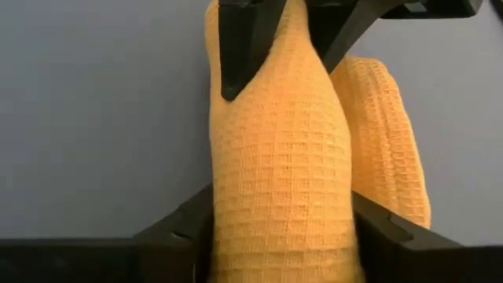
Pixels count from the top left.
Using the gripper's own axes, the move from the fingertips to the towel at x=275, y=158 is 4mm to the left, 28mm up and 33mm back.
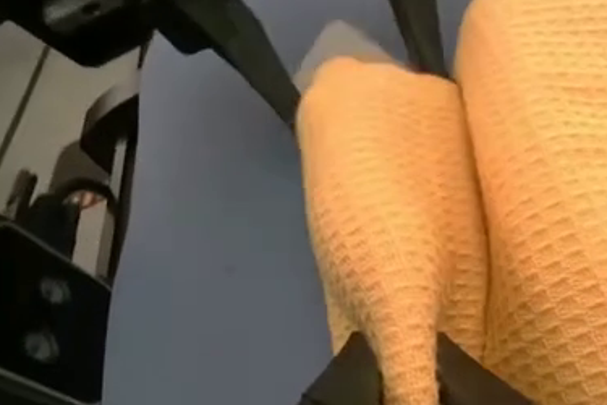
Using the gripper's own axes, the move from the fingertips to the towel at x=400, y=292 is 2mm to the left, 18mm up and 11mm back.
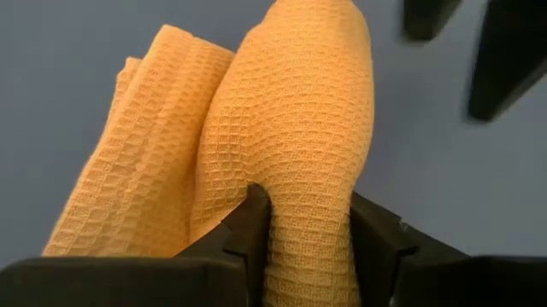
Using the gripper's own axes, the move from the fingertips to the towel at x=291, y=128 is 5mm to the left, 34mm up and 10mm back.
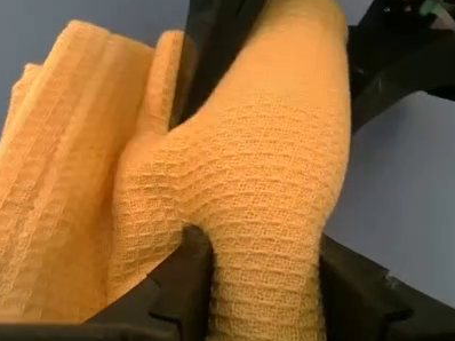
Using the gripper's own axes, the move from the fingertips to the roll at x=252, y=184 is 3mm to the left, 27mm up and 16mm back.
